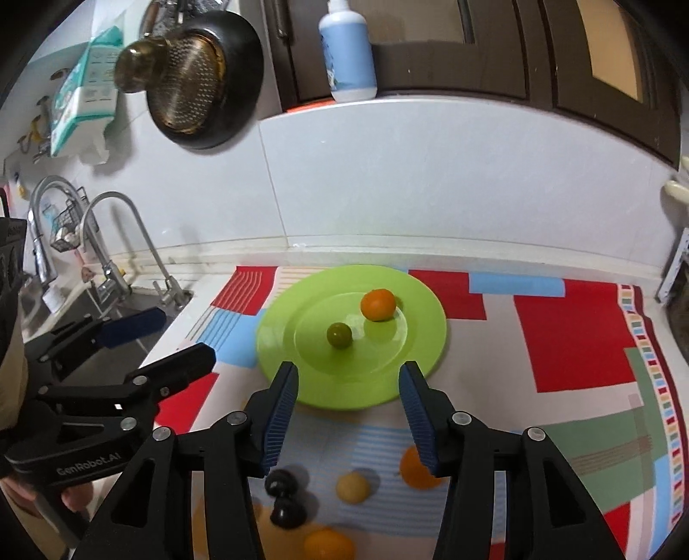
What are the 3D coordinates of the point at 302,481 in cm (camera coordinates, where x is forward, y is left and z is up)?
(18.6, 3.9, -16.0)

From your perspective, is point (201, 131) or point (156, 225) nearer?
point (201, 131)

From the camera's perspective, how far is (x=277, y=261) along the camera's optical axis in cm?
42.1

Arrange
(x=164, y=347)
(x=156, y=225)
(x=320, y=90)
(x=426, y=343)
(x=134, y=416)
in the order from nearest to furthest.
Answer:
(x=134, y=416) → (x=426, y=343) → (x=320, y=90) → (x=164, y=347) → (x=156, y=225)

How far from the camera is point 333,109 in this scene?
0.861ft

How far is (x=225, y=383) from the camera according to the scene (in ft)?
0.91

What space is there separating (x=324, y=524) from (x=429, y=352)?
193 millimetres

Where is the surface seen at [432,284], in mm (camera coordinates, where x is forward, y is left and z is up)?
(348, -114, 15)

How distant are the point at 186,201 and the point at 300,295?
0.964 feet

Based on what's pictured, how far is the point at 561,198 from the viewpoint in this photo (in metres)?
0.25

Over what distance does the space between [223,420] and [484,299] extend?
33.7cm

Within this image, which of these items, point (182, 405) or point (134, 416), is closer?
point (134, 416)

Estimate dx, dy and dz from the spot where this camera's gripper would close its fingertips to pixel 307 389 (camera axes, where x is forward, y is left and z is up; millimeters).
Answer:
(118, 42, -55)

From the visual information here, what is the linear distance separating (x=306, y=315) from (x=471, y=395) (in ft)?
0.72

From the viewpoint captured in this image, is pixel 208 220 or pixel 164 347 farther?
pixel 208 220

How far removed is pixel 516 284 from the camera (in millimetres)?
321

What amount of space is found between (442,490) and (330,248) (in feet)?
1.12

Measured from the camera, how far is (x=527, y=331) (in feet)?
0.89

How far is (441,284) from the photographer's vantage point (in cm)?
34.6

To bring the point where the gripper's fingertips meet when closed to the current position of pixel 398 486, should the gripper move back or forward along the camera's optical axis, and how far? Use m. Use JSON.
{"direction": "forward", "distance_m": 0.046}

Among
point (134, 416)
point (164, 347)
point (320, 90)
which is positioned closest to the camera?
point (134, 416)

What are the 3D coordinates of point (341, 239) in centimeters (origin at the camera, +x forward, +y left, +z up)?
(38.7, 1.1, 8.4)

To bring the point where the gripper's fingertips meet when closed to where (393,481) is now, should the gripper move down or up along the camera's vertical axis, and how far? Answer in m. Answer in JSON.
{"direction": "down", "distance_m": 0.117}

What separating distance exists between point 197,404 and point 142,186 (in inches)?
17.90

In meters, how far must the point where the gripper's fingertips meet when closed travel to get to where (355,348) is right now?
0.16

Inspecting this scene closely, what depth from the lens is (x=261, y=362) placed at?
0.27 m

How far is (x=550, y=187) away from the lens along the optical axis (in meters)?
0.25
